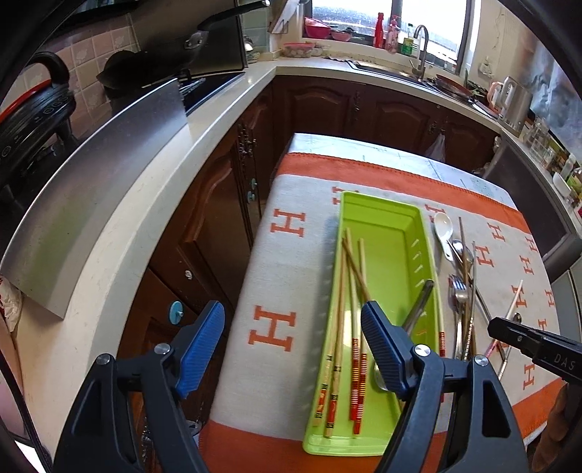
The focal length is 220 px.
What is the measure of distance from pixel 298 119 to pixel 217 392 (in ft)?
3.106

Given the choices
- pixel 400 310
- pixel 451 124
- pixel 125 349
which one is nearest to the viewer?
pixel 125 349

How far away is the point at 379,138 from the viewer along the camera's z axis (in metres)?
0.842

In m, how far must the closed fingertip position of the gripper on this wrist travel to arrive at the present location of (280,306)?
0.119

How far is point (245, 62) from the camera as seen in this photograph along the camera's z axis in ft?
1.897

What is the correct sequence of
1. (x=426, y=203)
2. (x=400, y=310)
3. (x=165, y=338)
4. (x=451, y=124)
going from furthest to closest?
(x=451, y=124)
(x=426, y=203)
(x=165, y=338)
(x=400, y=310)

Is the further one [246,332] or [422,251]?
[422,251]

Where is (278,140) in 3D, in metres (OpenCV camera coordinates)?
(-0.052, -0.476, 0.926)

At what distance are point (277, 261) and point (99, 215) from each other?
22.3 cm

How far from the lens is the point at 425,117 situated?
0.706m

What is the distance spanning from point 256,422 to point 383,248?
0.869 ft

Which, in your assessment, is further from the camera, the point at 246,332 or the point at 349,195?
the point at 349,195

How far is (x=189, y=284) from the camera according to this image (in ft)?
1.129

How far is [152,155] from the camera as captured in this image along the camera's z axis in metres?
0.252

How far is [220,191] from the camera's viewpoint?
1.458 feet

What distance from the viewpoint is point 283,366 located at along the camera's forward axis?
0.676ft

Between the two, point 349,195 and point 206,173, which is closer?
point 349,195

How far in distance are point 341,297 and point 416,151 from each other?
948mm

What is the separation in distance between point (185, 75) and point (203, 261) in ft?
1.734

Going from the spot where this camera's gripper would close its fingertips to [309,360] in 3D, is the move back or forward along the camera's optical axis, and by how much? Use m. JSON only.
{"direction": "forward", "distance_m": 0.080}

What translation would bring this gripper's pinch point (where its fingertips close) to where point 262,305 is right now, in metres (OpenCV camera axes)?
(-0.030, 0.031, 0.114)

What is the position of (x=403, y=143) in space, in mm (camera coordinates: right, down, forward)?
(514, -464, 835)

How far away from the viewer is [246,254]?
699 mm

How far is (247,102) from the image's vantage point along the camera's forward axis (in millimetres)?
437

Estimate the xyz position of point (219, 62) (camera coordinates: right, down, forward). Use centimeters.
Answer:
(-25.2, -65.7, 56.8)

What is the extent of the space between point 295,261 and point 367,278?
0.308 ft

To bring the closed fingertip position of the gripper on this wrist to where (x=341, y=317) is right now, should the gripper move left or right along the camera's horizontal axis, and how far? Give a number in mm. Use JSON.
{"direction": "right", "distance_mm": 56}
